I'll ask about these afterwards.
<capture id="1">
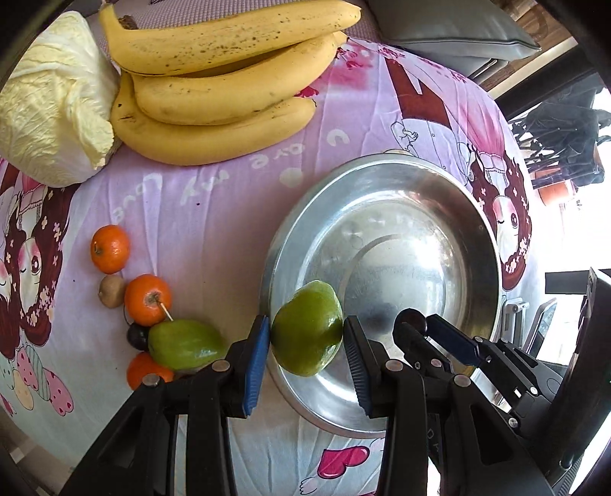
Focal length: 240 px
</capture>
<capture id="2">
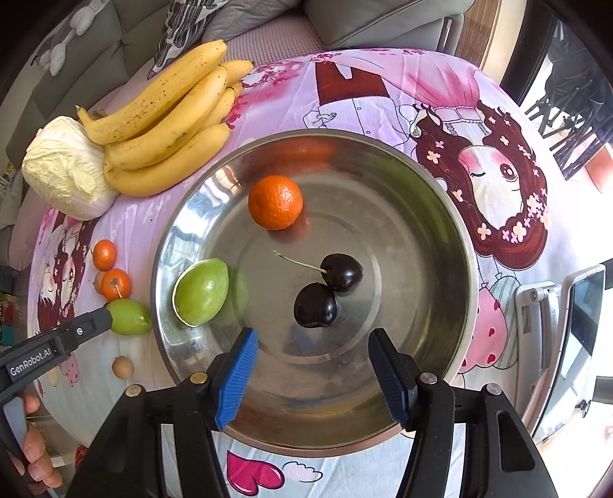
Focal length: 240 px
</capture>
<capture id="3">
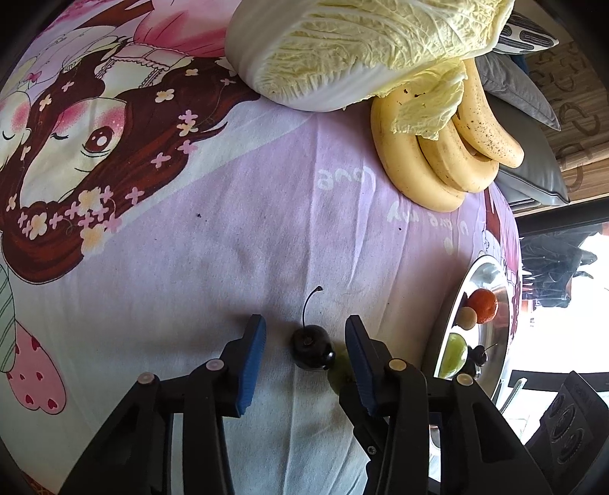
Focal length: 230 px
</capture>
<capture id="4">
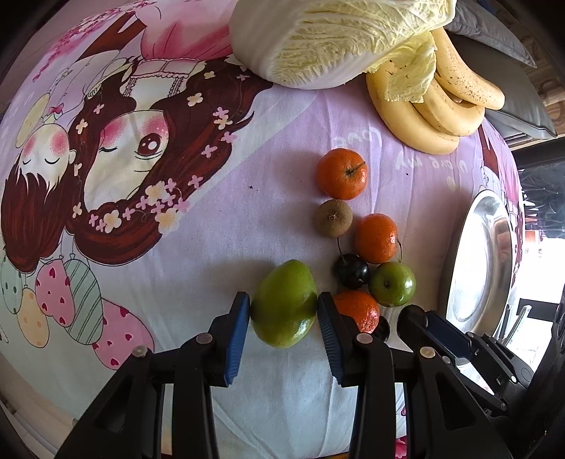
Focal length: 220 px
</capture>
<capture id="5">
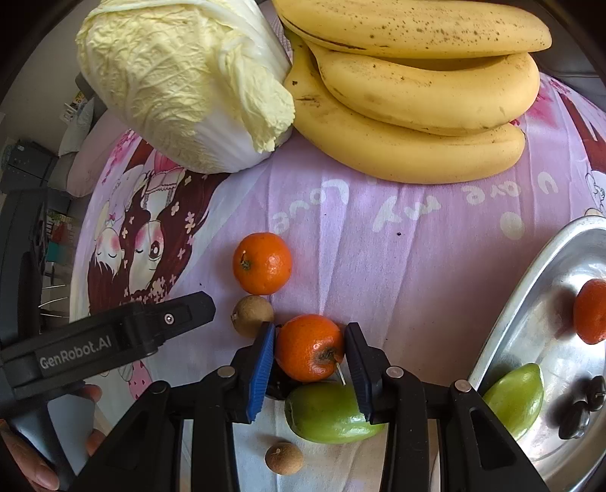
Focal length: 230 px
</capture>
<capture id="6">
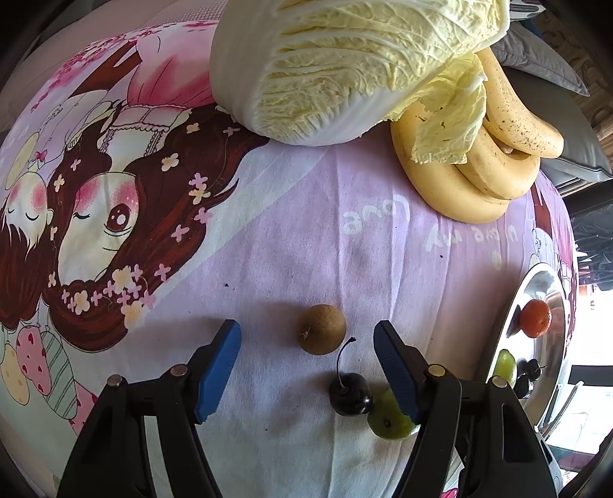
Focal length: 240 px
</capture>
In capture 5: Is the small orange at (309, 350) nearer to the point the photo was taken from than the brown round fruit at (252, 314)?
yes
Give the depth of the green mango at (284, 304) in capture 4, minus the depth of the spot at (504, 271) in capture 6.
-5.1 centimeters
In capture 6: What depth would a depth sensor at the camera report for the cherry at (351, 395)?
around 11.1 centimeters
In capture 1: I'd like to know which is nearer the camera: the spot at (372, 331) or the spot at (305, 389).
the spot at (305, 389)
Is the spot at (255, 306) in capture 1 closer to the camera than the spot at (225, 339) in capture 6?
no
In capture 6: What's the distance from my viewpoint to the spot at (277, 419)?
around 11.6 centimeters
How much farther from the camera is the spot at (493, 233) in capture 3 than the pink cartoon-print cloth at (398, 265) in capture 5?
16.6 centimeters
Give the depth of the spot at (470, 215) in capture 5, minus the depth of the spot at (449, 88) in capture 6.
5.1 centimeters
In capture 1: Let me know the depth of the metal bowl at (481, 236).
around 18.3 centimeters
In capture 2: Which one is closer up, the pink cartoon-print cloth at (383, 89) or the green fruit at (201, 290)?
the green fruit
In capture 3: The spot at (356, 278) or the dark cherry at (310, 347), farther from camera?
the spot at (356, 278)
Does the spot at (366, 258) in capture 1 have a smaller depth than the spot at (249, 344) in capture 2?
no
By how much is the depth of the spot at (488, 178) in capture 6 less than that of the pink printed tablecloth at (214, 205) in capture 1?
5.1 centimeters
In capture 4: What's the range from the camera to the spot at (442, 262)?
around 18.7 centimeters
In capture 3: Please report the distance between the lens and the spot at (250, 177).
around 12.5 centimeters
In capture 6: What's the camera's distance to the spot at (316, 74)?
around 6.7 centimeters
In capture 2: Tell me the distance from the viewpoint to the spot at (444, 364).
around 11.9 centimeters
